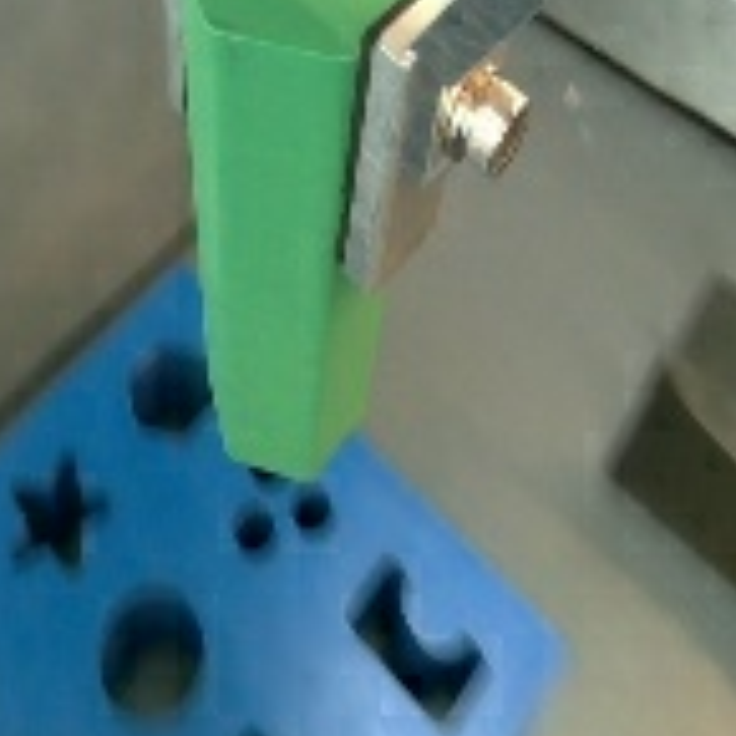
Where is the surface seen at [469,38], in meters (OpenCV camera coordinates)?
(0.013, -0.034, 0.109)

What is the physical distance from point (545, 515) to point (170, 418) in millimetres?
196

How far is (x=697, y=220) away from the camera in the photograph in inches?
21.08

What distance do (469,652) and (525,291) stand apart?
202 millimetres

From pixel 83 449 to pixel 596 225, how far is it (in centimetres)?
33.6

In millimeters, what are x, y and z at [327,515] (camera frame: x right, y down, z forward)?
(-19, 50, 363)

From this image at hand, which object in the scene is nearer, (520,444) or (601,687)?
(601,687)

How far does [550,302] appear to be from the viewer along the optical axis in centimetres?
49.0

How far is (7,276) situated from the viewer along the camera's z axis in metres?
0.402

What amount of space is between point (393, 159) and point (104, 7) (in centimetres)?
36.6

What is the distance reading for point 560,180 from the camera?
53.9cm

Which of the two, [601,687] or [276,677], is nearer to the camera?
[276,677]

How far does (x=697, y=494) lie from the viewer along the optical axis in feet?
1.325

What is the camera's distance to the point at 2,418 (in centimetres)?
40.2

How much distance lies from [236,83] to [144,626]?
26.4 cm

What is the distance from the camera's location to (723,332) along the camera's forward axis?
0.441m

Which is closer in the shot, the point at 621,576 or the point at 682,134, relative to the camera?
the point at 621,576

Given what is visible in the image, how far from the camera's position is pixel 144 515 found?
0.338 m

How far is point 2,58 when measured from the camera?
1.274 feet

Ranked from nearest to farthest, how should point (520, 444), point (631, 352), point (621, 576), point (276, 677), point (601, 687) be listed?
point (276, 677) < point (601, 687) < point (621, 576) < point (520, 444) < point (631, 352)

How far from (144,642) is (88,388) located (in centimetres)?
9.2

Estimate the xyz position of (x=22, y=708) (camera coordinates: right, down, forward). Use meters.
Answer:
(-0.133, 0.099, 0.295)

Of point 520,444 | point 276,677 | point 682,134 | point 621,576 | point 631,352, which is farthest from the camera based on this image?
point 682,134
